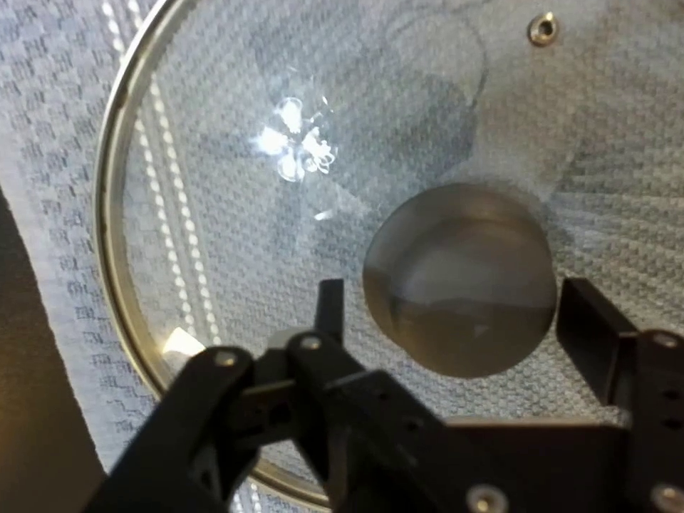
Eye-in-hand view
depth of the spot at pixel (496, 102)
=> The photo places the spot at pixel (496, 102) at a depth of 18.8 cm.
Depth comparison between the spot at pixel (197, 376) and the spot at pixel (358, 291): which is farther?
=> For the spot at pixel (197, 376) versus the spot at pixel (358, 291), the deeper object is the spot at pixel (358, 291).
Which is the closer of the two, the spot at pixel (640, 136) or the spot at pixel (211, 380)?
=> Comparing the spot at pixel (640, 136) with the spot at pixel (211, 380), the nearer to the camera is the spot at pixel (211, 380).
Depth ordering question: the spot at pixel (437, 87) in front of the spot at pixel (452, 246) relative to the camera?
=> No
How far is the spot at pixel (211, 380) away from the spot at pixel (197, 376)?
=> Straight-line distance, the spot at pixel (211, 380) to the spot at pixel (197, 376): 0.3 cm.
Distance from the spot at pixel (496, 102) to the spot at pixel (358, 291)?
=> The spot at pixel (358, 291) and the spot at pixel (496, 102) sit about 8.9 cm from each other.
